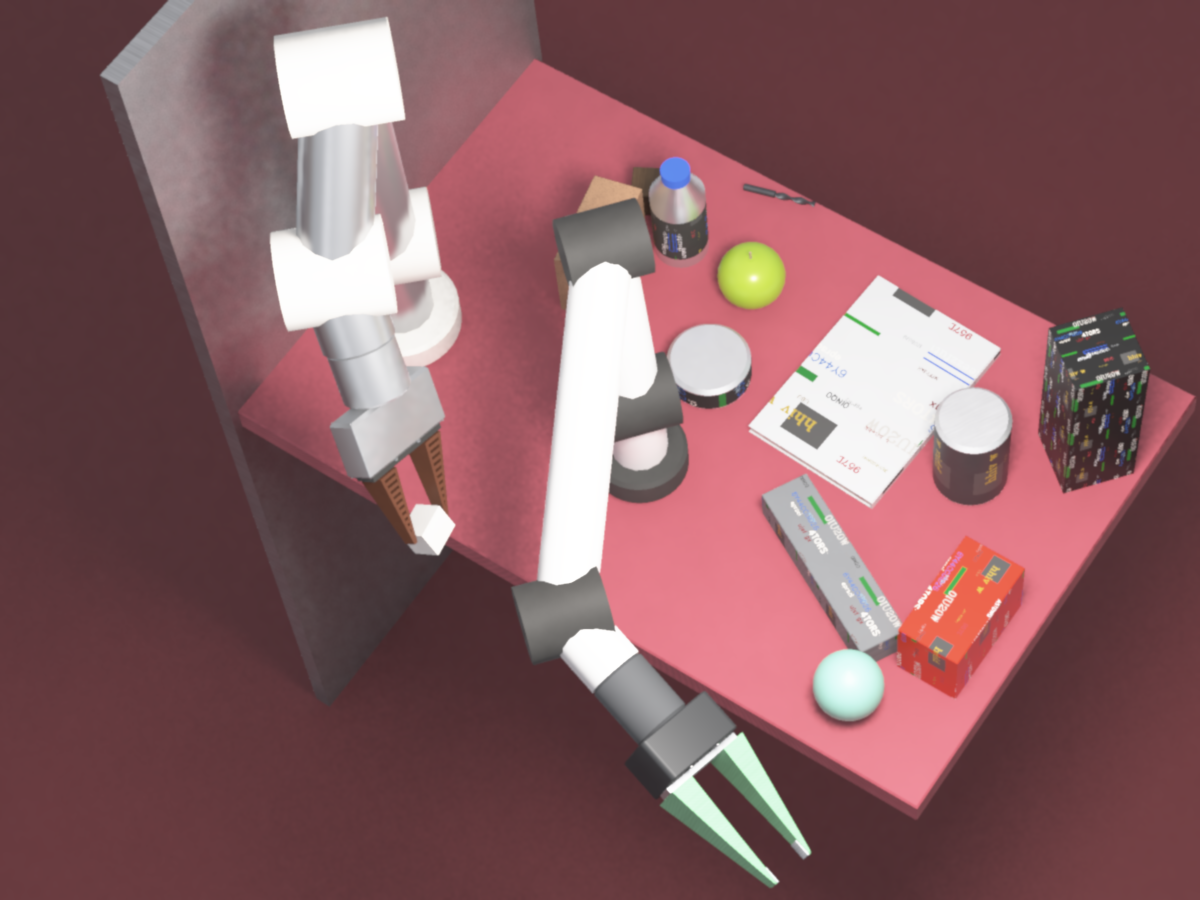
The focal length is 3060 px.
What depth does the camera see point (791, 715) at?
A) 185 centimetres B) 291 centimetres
B) 291 centimetres
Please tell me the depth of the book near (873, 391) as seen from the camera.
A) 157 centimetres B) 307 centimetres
B) 307 centimetres
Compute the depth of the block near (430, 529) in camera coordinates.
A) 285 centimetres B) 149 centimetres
A) 285 centimetres
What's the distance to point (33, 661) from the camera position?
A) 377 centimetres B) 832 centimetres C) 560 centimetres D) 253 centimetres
A) 377 centimetres
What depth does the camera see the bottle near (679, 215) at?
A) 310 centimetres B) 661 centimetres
A) 310 centimetres
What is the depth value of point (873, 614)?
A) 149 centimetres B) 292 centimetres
B) 292 centimetres
